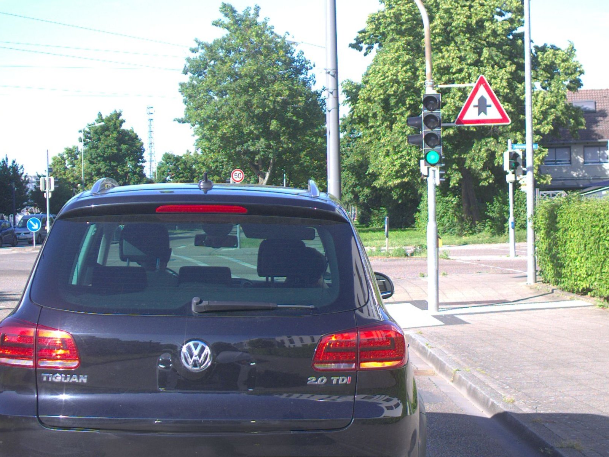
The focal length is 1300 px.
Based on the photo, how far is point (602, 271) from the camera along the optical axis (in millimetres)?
19921

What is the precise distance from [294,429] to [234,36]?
65.4 meters

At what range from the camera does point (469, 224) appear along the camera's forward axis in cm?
5537

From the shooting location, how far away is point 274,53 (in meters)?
67.1

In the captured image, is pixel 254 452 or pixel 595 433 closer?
pixel 254 452

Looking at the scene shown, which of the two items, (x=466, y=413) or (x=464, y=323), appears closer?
(x=466, y=413)

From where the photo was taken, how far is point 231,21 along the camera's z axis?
69.7m

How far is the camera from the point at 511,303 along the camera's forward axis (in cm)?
2068

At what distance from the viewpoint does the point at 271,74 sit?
66286 millimetres

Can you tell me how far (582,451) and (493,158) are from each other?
137ft

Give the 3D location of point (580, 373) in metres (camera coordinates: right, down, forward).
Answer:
(2.46, 1.29, 11.69)

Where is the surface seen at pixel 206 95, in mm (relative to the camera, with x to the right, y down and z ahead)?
(-5274, -7149, 70226)

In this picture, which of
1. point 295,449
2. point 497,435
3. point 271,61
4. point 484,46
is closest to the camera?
point 295,449

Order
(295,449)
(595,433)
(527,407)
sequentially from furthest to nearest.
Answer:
(527,407) → (595,433) → (295,449)

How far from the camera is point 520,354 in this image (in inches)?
526

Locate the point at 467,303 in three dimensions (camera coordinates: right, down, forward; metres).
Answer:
(2.66, 1.21, 21.24)

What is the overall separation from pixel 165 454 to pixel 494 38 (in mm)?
48081

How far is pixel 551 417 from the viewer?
30.6 feet

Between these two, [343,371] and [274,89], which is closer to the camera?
[343,371]

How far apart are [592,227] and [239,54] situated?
49.3m

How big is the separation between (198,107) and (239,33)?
4450 mm

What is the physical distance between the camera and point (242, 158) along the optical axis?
68938 mm

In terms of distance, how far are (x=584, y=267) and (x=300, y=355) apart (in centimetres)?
1679
